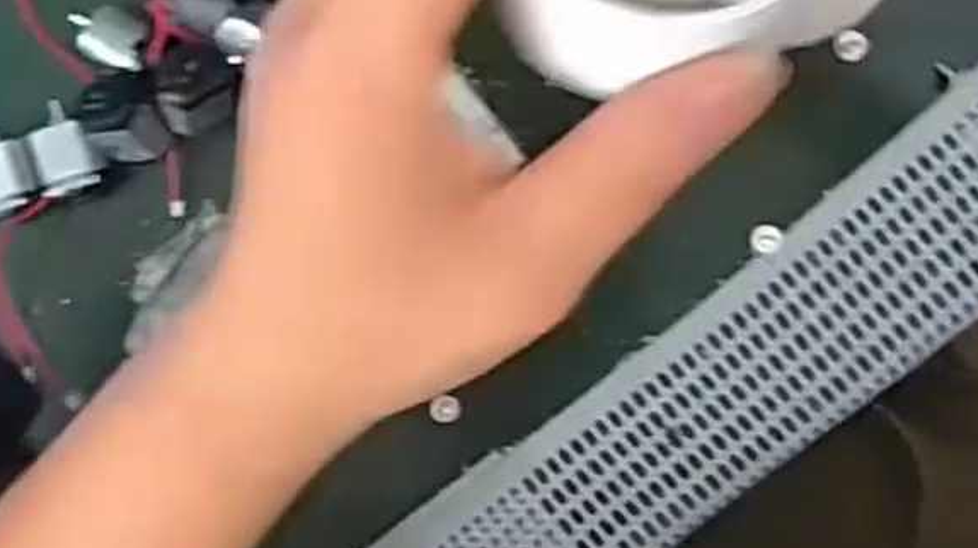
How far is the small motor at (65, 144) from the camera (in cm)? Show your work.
Endpoints: (50, 104), (98, 183)
Physical size ≈ 2.6 cm
Size in pixels = sqrt((98 - 50)^2 + (183 - 104)^2) = 92 px
Focal length ≈ 1100 px
Distance = focal length * physical size / size in pixels = 1100 * 2.6 / 92 = 31.1 cm
